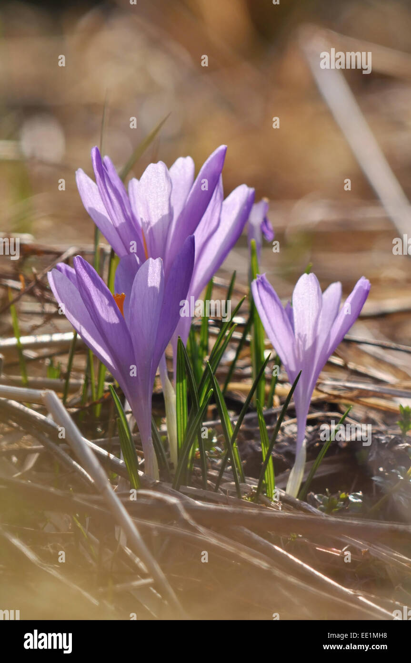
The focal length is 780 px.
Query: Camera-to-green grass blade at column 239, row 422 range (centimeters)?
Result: About 30.9 centimeters from the camera.
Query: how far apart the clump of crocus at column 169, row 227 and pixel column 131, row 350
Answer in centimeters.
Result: Somewhere around 5.3 centimeters.
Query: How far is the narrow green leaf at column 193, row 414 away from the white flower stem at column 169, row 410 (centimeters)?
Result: My estimate is 1.8 centimeters.
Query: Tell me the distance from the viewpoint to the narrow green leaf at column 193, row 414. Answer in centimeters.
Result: I'd say 30.8 centimeters.
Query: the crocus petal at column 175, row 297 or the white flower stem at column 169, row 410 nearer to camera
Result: The closer one is the crocus petal.
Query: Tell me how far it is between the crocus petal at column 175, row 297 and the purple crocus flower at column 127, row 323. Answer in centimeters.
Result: It comes to 2.0 centimeters.
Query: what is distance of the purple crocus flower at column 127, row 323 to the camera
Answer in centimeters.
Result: Roughly 27.8 centimeters from the viewpoint.
